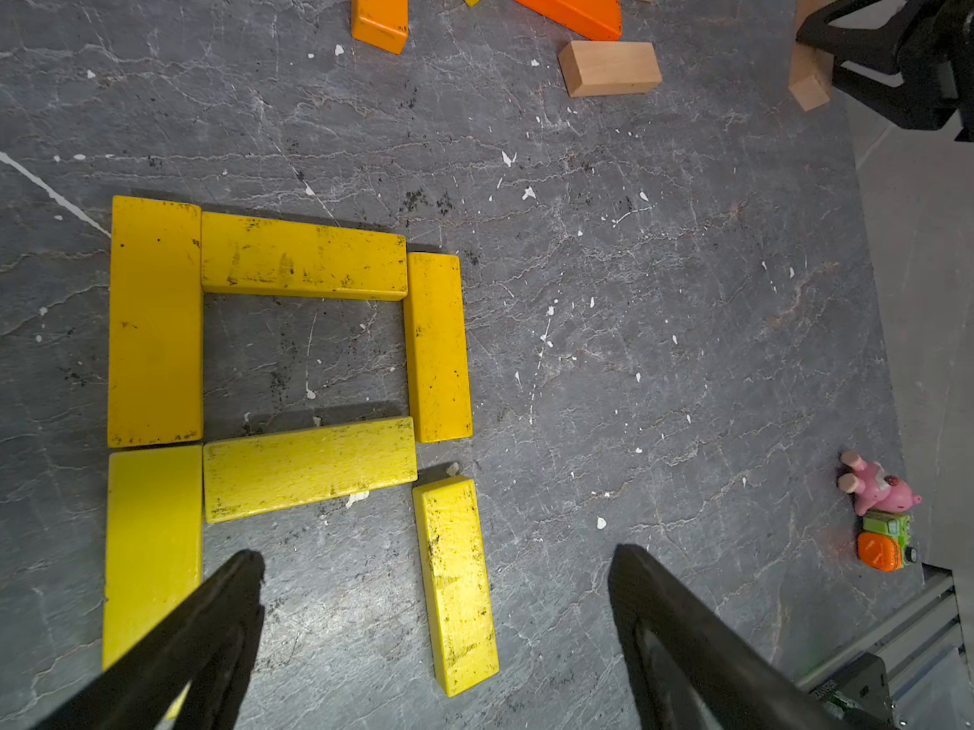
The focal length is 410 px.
How long is the yellow building block located at (153, 361), measured along its longest visible side? (Unit: mm)

89 millimeters

How long do you think the crosswise yellow block located at (271, 472) is? (Unit: mm)

88 millimeters

Could you figure out which of the crosswise yellow block located at (271, 472) and the small pink toy located at (884, 493) is farther away?

The small pink toy

